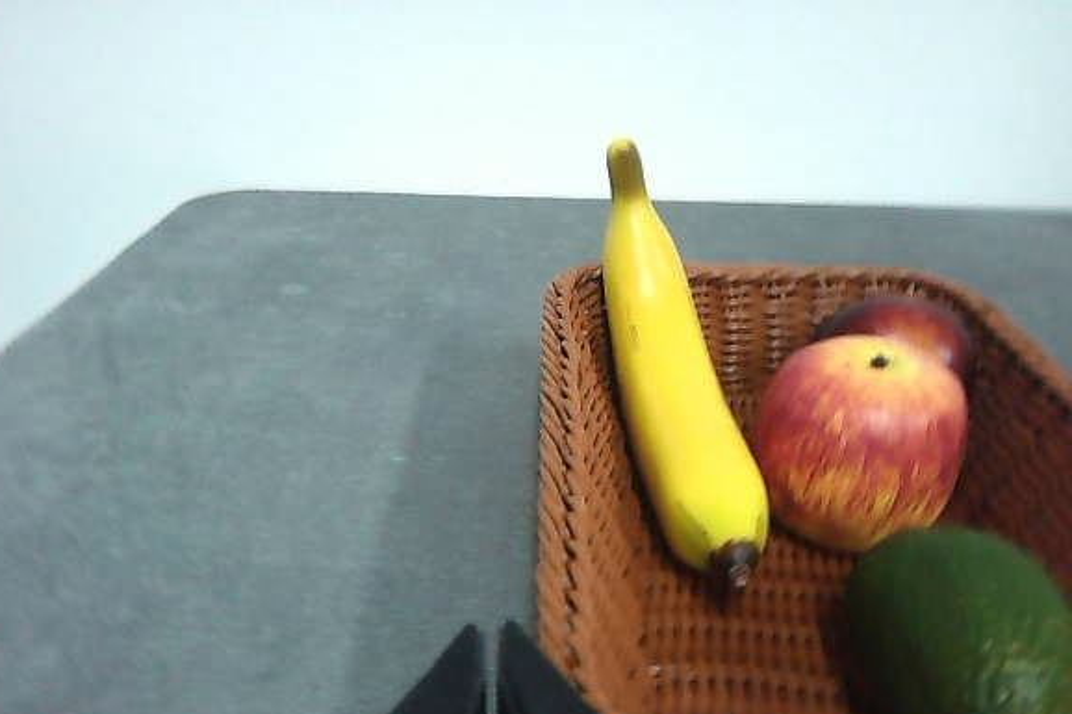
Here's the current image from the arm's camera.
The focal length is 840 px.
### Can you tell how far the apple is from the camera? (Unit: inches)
~10.9 inches

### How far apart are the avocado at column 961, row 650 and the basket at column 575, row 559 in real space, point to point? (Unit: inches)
~3.8 inches

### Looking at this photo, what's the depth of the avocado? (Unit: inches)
~8.3 inches

